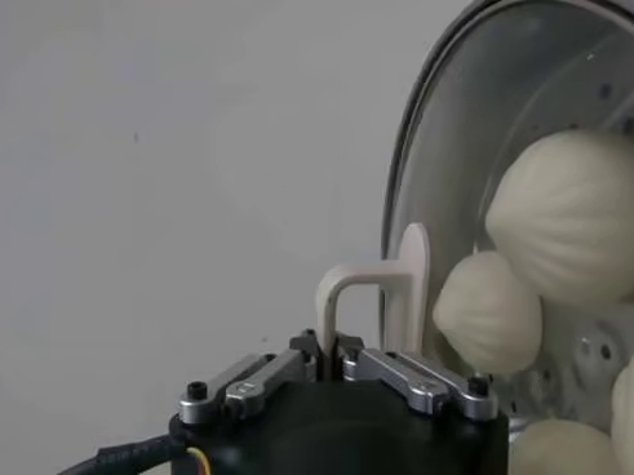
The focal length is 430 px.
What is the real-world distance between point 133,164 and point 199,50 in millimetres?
142

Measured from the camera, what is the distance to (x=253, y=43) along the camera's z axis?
45.5 cm

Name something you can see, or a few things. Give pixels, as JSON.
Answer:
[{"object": "shiny pot", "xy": [479, 116]}]

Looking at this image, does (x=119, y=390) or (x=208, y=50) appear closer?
(x=208, y=50)

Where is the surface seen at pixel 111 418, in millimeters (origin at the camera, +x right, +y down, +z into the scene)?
(-244, 215, 490)

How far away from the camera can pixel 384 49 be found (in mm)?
465

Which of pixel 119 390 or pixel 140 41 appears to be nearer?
pixel 140 41

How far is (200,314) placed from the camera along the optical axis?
0.48 meters

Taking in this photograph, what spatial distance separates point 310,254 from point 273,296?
6.4 centimetres

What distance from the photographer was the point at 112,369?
1.586ft

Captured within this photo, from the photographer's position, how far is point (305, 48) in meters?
0.46

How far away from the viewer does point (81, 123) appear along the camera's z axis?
0.45m

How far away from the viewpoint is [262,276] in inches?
18.95

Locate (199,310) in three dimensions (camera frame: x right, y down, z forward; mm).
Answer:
(-135, 84, 481)

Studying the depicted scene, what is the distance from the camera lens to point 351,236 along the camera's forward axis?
1.583 feet

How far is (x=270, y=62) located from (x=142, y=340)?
34.4 centimetres

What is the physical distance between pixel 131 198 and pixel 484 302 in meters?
0.38
